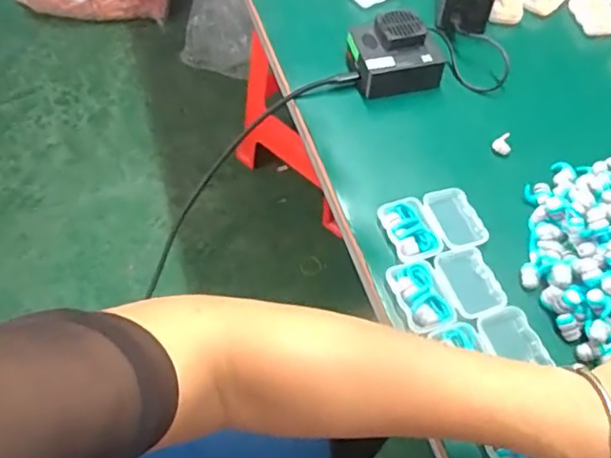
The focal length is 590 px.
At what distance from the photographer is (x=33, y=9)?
1.766 m

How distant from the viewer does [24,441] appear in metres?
0.219

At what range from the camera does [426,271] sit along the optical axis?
1.472ft

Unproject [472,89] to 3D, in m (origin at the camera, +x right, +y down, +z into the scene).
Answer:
(0.161, -0.135, 0.570)

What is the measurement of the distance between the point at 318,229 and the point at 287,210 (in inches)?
3.54

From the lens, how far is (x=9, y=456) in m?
0.215

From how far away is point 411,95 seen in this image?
570 millimetres

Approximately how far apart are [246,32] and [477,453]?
1426 millimetres

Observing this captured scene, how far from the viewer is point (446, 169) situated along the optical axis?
0.521 meters

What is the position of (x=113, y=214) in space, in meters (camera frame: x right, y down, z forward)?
(-0.454, -0.036, 1.391)

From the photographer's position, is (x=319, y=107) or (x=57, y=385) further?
(x=319, y=107)

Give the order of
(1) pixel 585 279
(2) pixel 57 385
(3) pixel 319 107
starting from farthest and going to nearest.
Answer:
1. (3) pixel 319 107
2. (1) pixel 585 279
3. (2) pixel 57 385

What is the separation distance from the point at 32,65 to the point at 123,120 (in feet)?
1.233

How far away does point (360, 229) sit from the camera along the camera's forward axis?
1.568ft

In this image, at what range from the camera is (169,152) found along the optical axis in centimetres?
151.8

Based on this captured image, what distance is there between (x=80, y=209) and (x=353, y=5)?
983 millimetres

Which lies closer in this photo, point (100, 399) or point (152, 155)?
point (100, 399)

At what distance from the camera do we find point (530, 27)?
637 mm

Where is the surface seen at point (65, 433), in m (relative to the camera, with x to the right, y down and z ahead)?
(-0.093, 0.079, 0.230)

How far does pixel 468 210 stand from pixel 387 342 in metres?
0.202

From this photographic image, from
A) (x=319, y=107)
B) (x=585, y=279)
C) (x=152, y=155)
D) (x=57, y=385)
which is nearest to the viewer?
(x=57, y=385)

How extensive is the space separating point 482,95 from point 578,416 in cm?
34.5

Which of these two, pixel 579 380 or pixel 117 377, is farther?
pixel 579 380
